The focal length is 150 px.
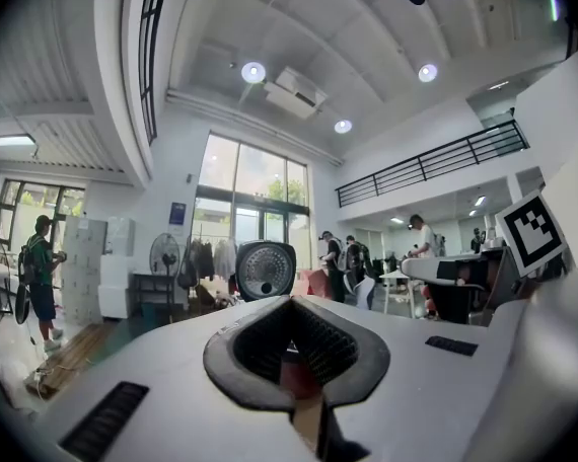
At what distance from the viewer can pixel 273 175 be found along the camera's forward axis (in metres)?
4.52

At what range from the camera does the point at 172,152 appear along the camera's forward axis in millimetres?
2676

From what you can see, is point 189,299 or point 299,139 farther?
point 299,139

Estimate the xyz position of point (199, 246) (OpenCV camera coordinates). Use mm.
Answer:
(-1680, 312, 2649)

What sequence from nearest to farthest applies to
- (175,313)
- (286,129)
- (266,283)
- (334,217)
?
(266,283)
(175,313)
(286,129)
(334,217)

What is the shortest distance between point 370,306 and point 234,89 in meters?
5.62

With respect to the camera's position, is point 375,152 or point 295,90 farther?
point 375,152

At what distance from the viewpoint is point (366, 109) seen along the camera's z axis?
13.202 feet

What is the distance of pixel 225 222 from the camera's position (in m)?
3.52

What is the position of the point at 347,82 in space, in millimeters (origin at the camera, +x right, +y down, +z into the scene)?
(1717, -4296, 3175)

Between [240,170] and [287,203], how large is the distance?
1664 mm

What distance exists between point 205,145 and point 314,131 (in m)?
3.93

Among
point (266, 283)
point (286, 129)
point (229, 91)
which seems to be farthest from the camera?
point (286, 129)

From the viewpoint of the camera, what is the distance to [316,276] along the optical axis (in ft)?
9.45

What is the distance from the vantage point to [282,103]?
11.139 feet

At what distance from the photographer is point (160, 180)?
2511 mm

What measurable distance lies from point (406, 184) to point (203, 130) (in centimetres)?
569.7

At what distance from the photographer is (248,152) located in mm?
4106

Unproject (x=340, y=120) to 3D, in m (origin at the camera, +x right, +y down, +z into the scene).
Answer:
(1.826, -3.909, 4.519)

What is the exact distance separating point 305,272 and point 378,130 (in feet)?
17.38

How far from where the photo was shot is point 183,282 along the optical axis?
92.53 inches

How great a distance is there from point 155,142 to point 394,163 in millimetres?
6398

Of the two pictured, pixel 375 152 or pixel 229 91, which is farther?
pixel 375 152
